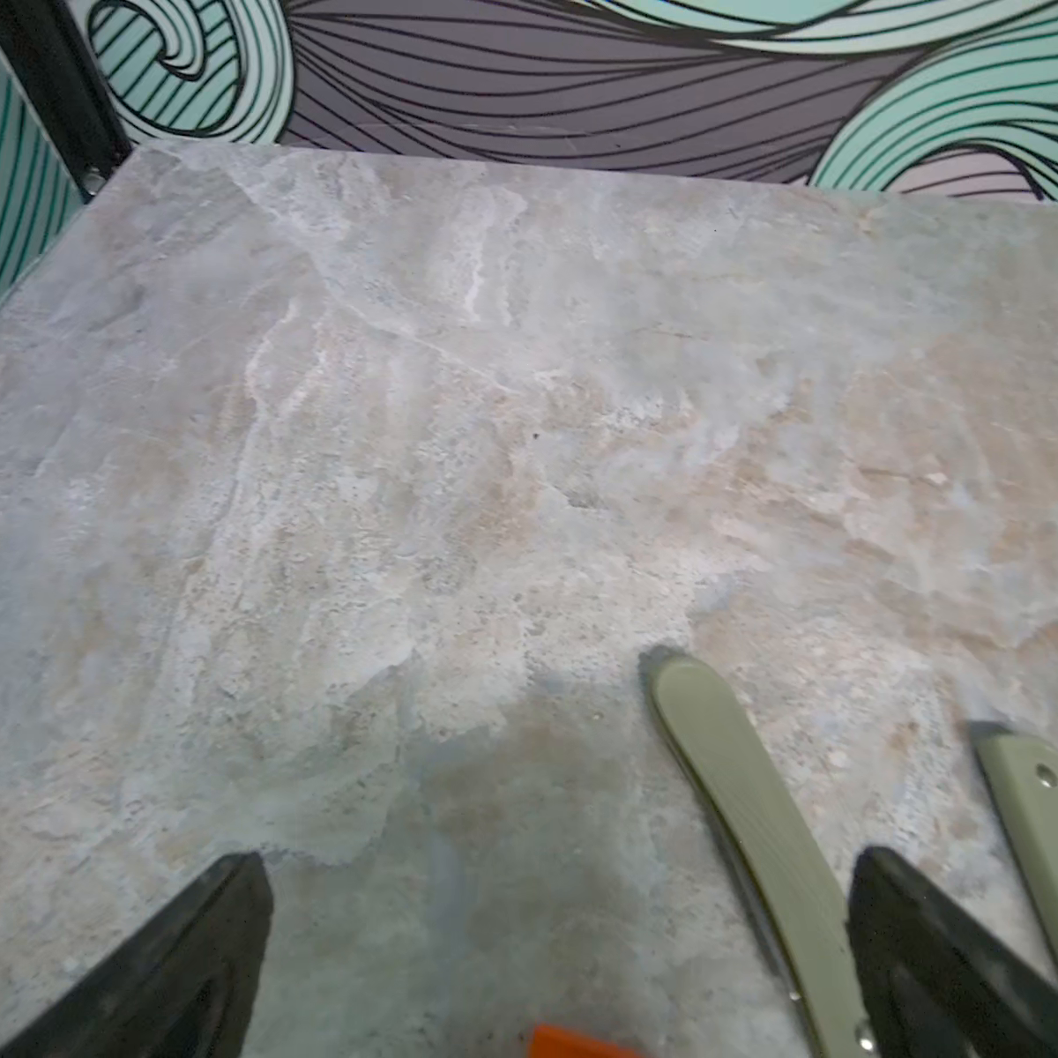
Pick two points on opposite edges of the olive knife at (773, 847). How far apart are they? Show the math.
Actual size ≈ 2.2 cm
Endpoints: (731, 867), (810, 830)
Apparent size = √((810 − 731)² + (867 − 830)²) = 87 px
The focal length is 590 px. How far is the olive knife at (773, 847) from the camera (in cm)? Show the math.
Distance from the camera = focal length × actual size / apparent size = 590 × 2.2 / 87 = 14.9 cm
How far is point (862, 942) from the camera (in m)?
0.09
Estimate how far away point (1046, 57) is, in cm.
34.0
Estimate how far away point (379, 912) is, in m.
0.14
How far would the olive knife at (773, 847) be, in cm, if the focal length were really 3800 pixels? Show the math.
Distance from the camera = focal length × actual size / apparent size = 3800 × 2.2 / 87 = 96.1 cm
